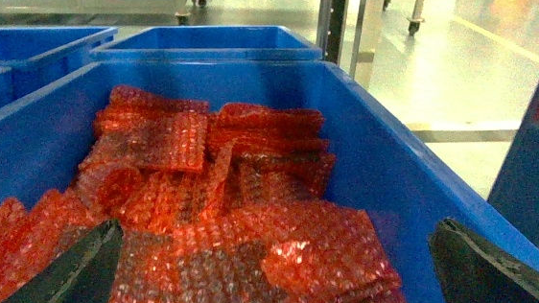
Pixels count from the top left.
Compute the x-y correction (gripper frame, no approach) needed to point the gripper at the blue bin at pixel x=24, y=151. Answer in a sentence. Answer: Move the gripper 21.1 cm to the left and 11.2 cm down.
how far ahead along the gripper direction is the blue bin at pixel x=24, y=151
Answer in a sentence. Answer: Projected onto the approach axis, the distance from the fingertips to the blue bin at pixel x=24, y=151 comes to 22.3 cm.
